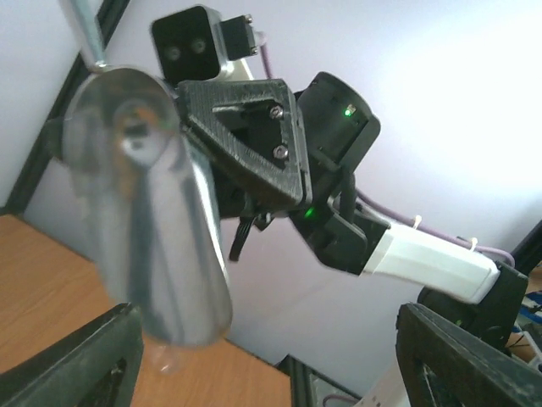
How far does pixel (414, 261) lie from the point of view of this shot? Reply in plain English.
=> About 340 millimetres from the camera.
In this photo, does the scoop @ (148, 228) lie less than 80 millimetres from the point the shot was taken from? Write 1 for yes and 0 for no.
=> 0
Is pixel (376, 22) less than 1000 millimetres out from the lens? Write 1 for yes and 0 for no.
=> 1
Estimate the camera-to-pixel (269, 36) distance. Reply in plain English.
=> Maybe 635 millimetres.
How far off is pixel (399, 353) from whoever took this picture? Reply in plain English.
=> It's about 93 millimetres away.
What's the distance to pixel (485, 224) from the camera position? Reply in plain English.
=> Depth: 701 millimetres.
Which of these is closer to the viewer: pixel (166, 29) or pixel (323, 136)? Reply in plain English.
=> Pixel (166, 29), by the look of it.
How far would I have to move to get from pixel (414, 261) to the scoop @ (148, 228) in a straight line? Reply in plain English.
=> 295 millimetres or so.
